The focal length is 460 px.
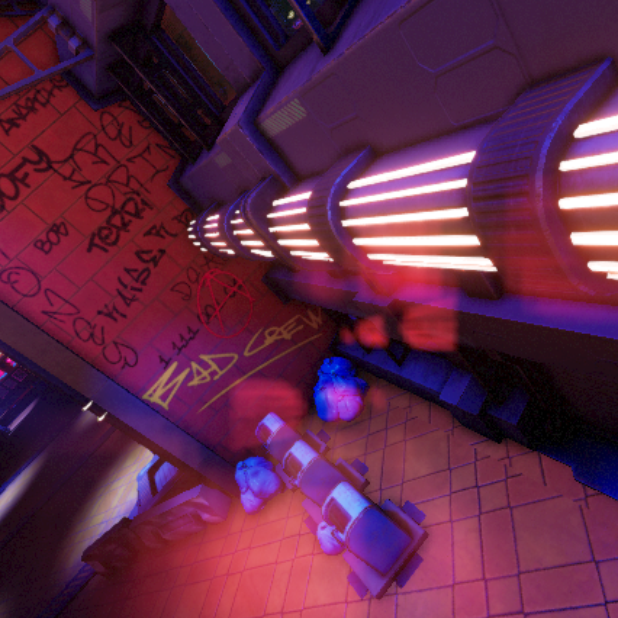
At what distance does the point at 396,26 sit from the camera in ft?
8.18

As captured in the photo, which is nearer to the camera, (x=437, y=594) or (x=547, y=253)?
(x=547, y=253)

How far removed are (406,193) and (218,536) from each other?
9.39 m

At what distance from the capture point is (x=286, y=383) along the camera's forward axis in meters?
10.6

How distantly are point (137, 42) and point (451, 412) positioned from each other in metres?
6.84

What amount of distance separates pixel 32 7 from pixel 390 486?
9447mm

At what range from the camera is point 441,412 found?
784cm

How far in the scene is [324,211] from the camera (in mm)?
3459

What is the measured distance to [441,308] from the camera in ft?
15.4

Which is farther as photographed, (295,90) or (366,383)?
(366,383)

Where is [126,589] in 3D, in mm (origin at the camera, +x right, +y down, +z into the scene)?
(-4227, 6630, 10735)

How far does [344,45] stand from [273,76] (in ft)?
6.16

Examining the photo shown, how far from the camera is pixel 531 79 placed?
6.90ft

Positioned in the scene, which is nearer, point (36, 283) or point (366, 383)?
point (36, 283)

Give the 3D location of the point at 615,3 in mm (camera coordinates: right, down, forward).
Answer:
(1082, -1058, 1648)

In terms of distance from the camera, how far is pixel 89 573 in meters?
12.5

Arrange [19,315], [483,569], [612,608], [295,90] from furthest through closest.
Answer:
1. [19,315]
2. [483,569]
3. [612,608]
4. [295,90]

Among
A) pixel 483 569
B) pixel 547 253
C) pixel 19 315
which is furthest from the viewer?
pixel 19 315

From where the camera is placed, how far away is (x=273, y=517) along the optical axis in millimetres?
8952

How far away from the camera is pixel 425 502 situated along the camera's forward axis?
21.9 feet

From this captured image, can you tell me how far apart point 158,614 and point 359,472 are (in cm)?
525

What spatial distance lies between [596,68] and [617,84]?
0.11m

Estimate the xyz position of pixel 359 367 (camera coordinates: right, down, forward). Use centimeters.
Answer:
(122, 142, 1071)
